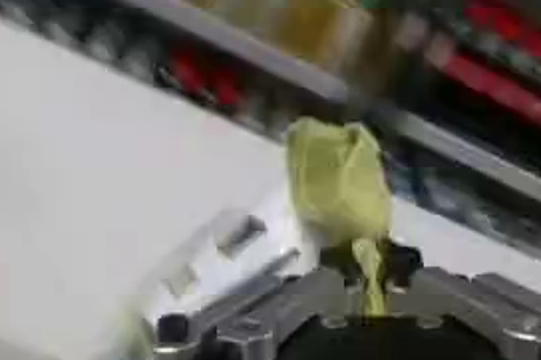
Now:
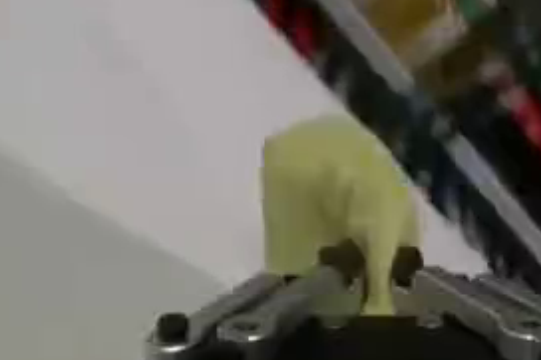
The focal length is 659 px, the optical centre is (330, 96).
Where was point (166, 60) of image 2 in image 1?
[37, 155]
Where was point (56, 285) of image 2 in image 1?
out of view
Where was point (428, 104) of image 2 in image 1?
[367, 100]
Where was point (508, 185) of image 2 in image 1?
[476, 139]
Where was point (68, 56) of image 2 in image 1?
out of view
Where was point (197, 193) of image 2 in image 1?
[101, 261]
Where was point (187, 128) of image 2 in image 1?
[75, 206]
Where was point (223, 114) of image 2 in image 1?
[115, 181]
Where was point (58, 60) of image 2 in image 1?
out of view
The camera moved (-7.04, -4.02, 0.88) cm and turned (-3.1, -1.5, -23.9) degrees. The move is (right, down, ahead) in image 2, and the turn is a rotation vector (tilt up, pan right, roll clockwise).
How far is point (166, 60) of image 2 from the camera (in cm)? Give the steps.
Match in image 1: (37, 155)
Lens distortion: small
Without the rotation = (37, 155) rotated by (3.1, 1.5, 23.9) degrees = (65, 1)
Shift in x = 65 − 166 = -101 px
Pixels from centre = 65 − 330 = -265 px
Depth = (focal length × move right − pixels from centre × move ahead) / shift = (659 × (-7.04) − (-265) × 0.88) / (-101) = (-4639.36 − (-233.2)) / (-101) = -4406.16 / (-101) = 43.6 cm
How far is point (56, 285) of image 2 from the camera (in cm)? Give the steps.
Match in image 1: out of view, so can't triangulate
Depth ≈ 26.7 cm
